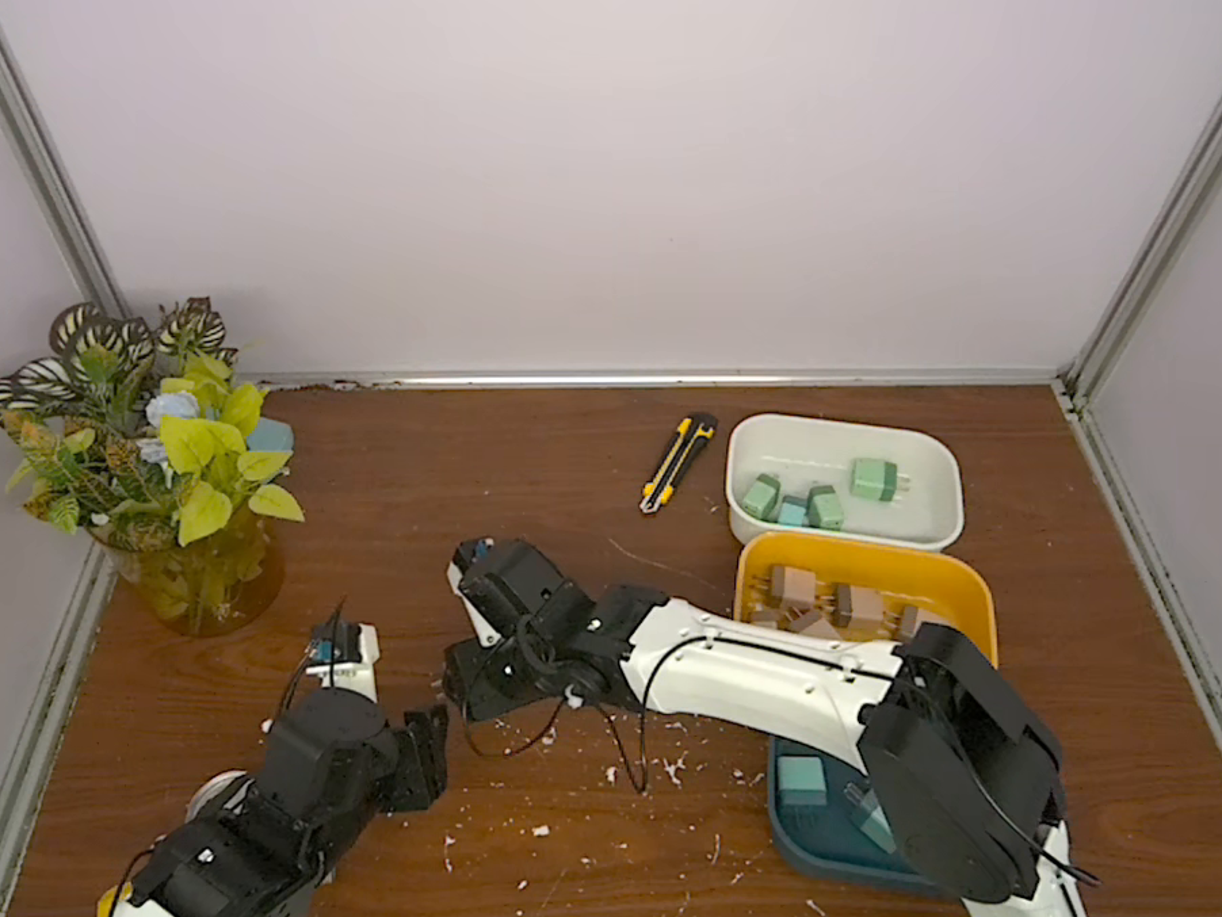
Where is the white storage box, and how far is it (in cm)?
(831, 478), 111.1 cm
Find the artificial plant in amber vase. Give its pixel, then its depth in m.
(174, 458), 0.819 m
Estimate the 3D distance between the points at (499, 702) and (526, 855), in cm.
16.0
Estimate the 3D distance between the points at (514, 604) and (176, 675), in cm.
46.0
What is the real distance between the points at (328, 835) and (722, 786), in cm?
40.9
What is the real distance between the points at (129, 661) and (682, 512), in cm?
60.3
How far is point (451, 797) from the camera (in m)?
0.901
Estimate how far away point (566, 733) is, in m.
0.937
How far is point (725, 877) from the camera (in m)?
0.852
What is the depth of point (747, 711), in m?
0.591
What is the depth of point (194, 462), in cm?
84.0
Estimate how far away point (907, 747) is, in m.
0.497
